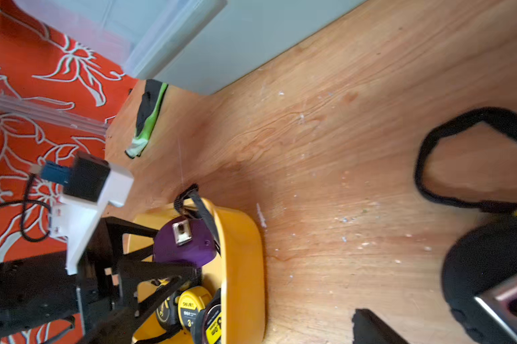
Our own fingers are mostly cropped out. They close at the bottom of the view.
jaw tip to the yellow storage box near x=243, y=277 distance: 10.6 centimeters
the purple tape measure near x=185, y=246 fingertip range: 16.2 centimeters
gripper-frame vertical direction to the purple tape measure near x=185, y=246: down
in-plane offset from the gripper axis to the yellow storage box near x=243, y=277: 0.3 centimeters left / 6.3 centimeters down
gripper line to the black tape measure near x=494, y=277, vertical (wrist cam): 1.1 centimeters up
